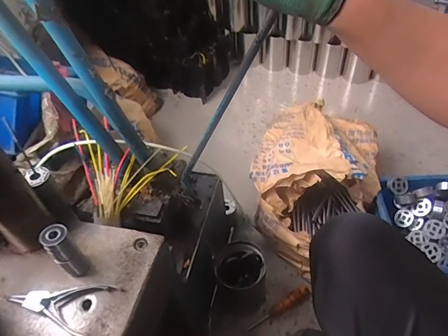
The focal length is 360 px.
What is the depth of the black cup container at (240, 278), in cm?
86.7
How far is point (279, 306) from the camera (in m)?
0.892
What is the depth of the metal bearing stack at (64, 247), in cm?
47.1
